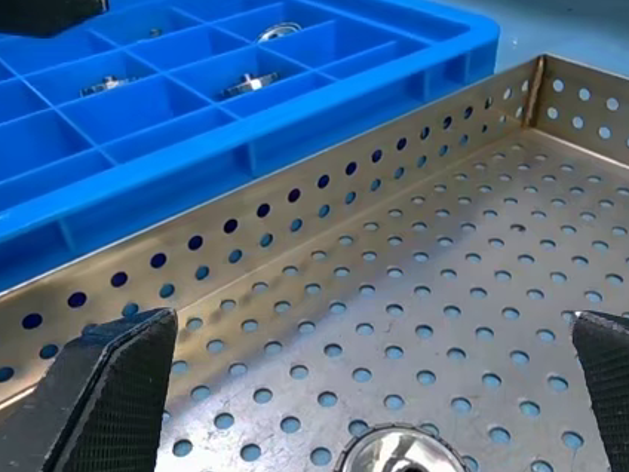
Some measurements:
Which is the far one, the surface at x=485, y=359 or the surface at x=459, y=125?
surface at x=459, y=125
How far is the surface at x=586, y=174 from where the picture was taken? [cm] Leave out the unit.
28.0
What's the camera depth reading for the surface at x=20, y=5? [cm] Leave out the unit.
18.6
